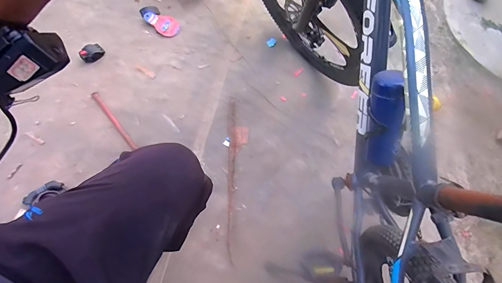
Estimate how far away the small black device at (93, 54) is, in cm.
97.7
